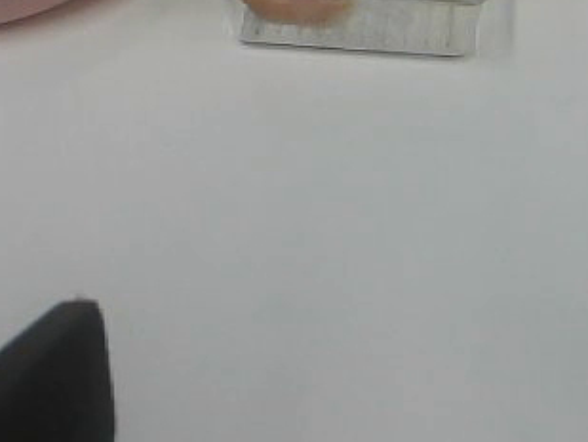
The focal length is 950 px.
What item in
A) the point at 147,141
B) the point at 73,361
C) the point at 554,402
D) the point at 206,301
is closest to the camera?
the point at 73,361

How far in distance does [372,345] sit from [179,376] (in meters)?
0.07

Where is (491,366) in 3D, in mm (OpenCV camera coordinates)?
(77, 56, 374)

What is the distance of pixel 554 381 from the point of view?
369 millimetres

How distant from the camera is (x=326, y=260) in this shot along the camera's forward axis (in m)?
0.41

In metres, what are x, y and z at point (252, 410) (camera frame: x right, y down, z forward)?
(-0.015, 0.071, 0.374)

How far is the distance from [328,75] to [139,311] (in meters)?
0.15

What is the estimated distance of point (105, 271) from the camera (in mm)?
414

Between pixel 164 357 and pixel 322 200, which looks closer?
pixel 164 357

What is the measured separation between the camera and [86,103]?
46.7 cm

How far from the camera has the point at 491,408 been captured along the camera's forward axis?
365 millimetres

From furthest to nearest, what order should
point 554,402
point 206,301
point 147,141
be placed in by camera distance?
point 147,141 > point 206,301 > point 554,402

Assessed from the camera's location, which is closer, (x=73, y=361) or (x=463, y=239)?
(x=73, y=361)

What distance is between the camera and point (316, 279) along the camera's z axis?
40.3 centimetres

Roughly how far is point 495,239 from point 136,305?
153 millimetres

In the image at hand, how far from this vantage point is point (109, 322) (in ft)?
1.31

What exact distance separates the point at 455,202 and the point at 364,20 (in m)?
0.10

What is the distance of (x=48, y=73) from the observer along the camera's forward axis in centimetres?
48.0

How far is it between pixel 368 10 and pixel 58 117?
0.513ft

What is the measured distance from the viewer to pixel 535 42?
468mm

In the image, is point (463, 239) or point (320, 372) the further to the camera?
point (463, 239)

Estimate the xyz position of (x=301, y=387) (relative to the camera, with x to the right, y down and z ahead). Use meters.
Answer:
(0.003, 0.063, 0.377)

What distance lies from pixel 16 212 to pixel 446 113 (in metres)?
0.20
